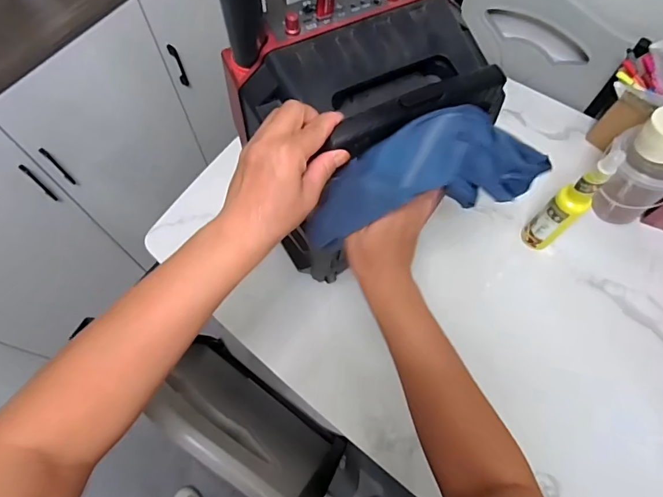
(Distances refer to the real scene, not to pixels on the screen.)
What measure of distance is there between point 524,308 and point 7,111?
1.05 meters

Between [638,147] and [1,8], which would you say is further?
[1,8]

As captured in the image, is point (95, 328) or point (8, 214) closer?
point (95, 328)

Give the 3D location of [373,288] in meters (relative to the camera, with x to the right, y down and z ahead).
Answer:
(0.040, 0.038, 0.409)

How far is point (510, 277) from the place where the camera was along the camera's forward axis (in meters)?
0.84

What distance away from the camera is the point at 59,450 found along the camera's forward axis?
26.9 cm

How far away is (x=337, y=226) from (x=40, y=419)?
26.4cm

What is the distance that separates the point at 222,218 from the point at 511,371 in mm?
707

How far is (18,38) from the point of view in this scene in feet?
2.68

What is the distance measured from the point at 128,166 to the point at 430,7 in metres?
0.92

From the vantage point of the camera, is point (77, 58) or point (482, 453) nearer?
point (482, 453)

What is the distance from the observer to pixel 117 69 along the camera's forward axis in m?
0.96

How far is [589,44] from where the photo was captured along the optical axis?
0.88 m

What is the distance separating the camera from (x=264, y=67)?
411mm

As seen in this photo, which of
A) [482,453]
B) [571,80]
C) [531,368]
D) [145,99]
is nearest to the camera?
[482,453]

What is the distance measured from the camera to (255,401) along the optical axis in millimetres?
922

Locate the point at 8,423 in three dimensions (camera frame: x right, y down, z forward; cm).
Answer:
(-20.3, 11.0, 26.4)

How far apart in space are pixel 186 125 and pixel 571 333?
1.04 m

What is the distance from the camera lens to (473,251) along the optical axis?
863 mm

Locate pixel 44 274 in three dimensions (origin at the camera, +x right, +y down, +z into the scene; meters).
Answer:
(-0.733, 0.066, 1.079)

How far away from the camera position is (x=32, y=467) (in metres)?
0.26

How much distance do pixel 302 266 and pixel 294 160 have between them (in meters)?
0.38

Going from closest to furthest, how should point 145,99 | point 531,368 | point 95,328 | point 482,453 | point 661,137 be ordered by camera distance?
point 95,328
point 482,453
point 661,137
point 531,368
point 145,99
